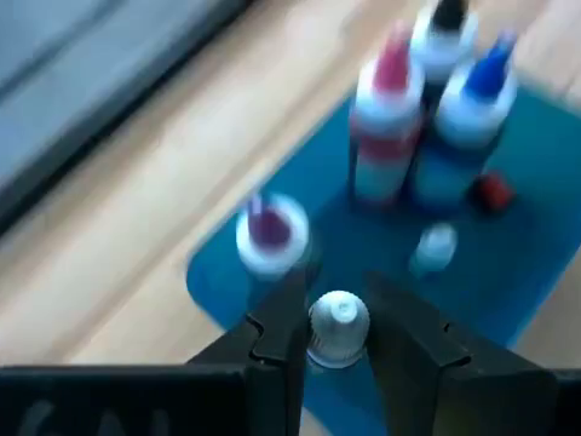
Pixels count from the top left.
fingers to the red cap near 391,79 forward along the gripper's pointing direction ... 7.4 cm
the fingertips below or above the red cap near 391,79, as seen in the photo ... below
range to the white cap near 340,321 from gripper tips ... 2.3 cm
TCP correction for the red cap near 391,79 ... 2.4 cm to the right; 5.5 cm up
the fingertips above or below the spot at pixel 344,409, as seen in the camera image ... above
